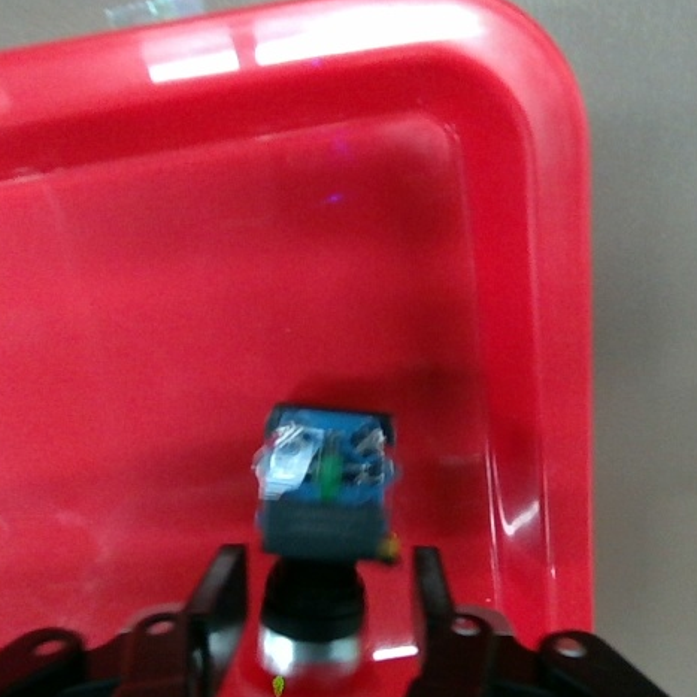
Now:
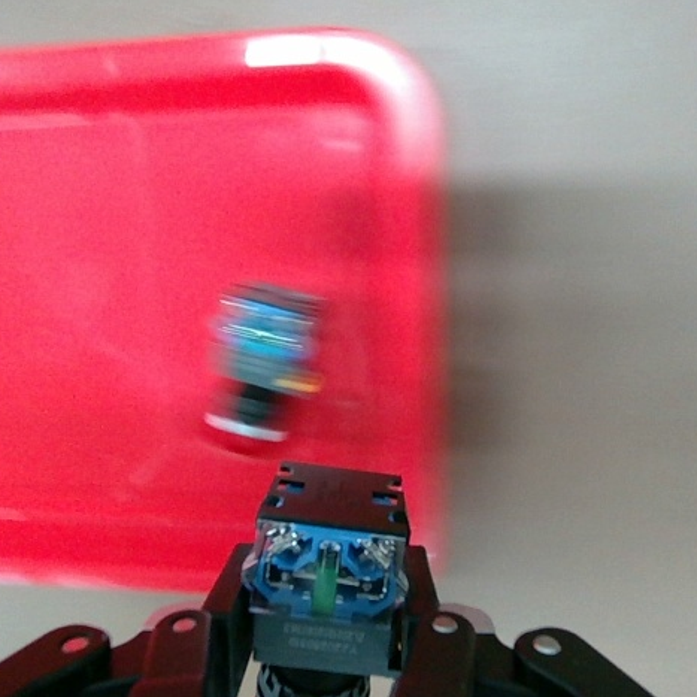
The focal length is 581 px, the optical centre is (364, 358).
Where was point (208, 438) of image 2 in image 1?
hidden
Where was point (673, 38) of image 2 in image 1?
out of view
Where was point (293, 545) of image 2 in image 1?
moved
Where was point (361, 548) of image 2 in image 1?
moved
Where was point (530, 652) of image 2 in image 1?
on the gripper
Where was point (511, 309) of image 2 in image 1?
[640, 379]
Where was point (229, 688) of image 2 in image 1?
on the gripper
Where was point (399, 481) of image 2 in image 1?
moved
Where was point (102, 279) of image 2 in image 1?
[36, 416]
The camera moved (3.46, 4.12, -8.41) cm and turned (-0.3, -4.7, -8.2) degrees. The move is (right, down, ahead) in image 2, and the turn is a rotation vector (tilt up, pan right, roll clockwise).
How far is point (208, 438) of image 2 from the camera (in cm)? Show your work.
In image 1: hidden, so can't triangulate
Depth ≈ 30.3 cm
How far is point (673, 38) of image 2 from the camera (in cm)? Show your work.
In image 1: out of view, so can't triangulate
Depth ≈ 21.3 cm
